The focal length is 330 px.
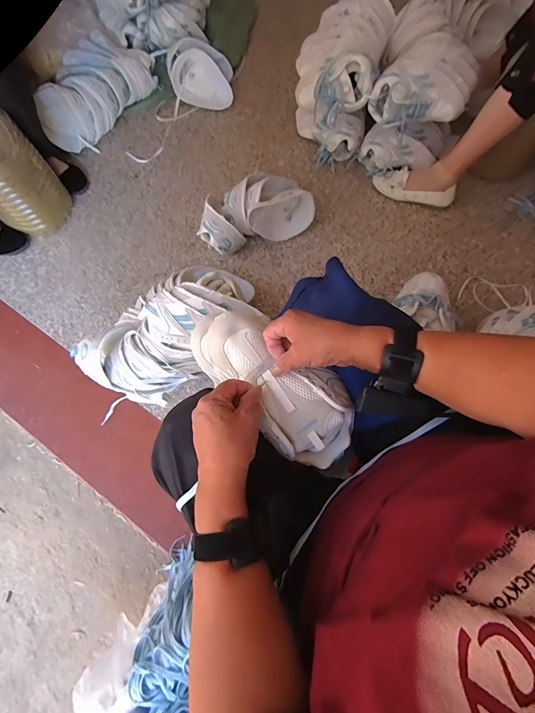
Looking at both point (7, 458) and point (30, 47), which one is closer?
point (7, 458)

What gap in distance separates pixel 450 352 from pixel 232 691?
0.318 meters

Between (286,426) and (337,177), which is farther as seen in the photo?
(337,177)

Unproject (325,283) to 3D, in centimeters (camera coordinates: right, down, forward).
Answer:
(8.5, -10.8, 48.6)

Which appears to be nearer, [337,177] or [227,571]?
[227,571]

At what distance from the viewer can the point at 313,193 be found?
1040mm

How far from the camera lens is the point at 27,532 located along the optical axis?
79.6 cm

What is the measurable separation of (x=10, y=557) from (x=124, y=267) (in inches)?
30.92

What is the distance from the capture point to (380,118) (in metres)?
0.903

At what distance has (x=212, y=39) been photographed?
4.072 ft

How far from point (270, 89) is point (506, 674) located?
59.36 inches

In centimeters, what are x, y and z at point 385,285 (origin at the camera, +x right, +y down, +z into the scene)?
(33.2, -20.1, 93.5)

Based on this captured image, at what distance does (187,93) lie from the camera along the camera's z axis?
114.6cm

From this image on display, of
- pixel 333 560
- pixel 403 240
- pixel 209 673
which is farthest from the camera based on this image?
pixel 403 240

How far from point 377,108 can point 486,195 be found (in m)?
0.427

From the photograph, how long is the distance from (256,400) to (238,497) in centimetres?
10.4

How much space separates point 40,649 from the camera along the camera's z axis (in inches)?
29.81

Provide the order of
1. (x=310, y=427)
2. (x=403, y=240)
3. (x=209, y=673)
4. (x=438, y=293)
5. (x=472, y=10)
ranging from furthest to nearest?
(x=472, y=10) > (x=403, y=240) > (x=438, y=293) > (x=310, y=427) > (x=209, y=673)

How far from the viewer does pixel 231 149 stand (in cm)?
110.3

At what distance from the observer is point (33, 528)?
0.796m

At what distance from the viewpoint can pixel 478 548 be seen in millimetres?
217

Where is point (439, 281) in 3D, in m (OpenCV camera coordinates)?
(0.413, -0.179, 0.796)

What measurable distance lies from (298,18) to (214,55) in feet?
1.687
